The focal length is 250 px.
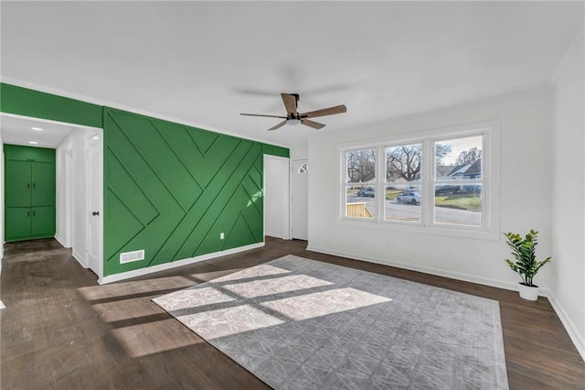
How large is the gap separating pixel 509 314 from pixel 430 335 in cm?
112

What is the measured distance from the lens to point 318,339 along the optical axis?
2.20 metres

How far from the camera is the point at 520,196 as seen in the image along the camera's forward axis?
10.7ft

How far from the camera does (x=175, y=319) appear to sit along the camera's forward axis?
2.52 m

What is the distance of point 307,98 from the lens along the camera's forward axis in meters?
3.31

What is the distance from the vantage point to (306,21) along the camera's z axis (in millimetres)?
1856

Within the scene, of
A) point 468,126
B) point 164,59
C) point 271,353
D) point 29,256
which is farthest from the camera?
point 29,256

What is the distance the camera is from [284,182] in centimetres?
685

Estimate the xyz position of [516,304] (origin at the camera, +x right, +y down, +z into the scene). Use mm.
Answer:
(2596, 1264, 2879)

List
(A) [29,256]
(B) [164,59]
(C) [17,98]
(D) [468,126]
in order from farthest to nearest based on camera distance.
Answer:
(A) [29,256], (D) [468,126], (C) [17,98], (B) [164,59]

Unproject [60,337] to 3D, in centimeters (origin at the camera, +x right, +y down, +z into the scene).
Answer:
(-207, 127, 222)

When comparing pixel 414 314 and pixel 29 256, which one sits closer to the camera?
pixel 414 314

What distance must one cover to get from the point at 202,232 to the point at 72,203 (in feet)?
9.73

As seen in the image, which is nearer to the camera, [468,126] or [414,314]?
[414,314]

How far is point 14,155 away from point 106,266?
5154mm

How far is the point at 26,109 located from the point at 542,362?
5597 mm

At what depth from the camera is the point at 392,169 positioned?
14.8 feet

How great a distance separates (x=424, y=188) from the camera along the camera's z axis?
13.3 ft

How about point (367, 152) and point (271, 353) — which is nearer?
point (271, 353)

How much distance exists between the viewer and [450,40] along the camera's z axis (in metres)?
2.09

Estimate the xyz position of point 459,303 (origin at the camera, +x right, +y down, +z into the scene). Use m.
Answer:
(1.93, 1.26, 2.88)

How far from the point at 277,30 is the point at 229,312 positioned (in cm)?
269

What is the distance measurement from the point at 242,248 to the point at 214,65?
386 centimetres
